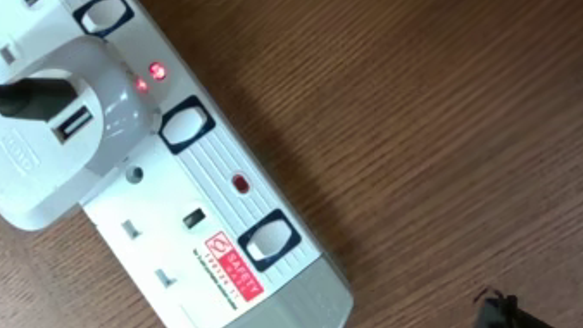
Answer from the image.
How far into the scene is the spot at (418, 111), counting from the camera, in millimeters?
Maybe 231 mm.

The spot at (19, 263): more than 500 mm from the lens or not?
Nope

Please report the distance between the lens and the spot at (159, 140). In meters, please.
Roughly 0.210 m from the viewpoint.

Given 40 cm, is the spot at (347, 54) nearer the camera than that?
Yep

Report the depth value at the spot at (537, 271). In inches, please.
That's 9.3 in.

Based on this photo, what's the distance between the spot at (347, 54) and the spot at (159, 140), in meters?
Around 0.083 m.

